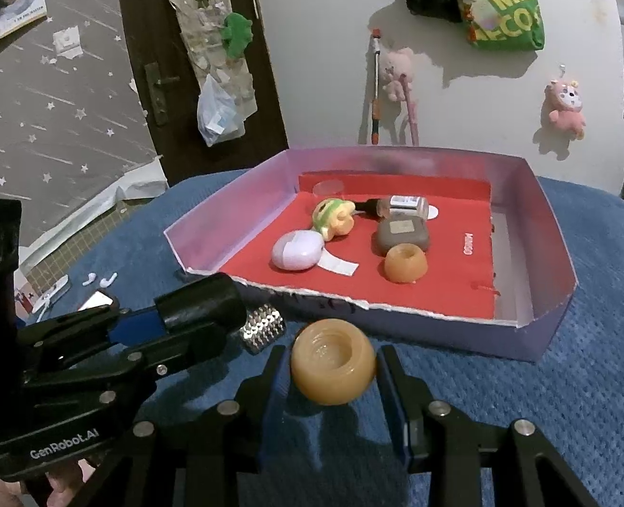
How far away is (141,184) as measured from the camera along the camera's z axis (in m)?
0.841

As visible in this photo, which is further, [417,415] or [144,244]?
[144,244]

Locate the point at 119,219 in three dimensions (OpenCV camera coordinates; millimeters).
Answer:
(-628, -122, 802)

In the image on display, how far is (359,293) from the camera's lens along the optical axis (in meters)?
0.229

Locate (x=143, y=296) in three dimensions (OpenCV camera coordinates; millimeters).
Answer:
(-197, 45, 297)

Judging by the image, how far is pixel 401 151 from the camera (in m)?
0.323

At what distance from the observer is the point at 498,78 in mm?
884

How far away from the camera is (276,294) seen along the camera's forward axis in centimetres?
20.1

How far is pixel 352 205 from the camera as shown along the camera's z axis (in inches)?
11.69

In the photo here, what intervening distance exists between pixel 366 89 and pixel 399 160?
113.7 centimetres

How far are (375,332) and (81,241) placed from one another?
2.971 ft

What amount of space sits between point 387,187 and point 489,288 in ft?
0.648

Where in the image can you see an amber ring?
[332, 361]

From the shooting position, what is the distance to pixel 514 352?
0.141 m

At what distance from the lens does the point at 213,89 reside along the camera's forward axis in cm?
101.9

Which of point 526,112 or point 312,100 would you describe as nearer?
point 526,112

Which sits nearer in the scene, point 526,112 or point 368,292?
point 368,292

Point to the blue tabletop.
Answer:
(594, 401)

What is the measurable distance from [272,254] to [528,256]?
0.236m
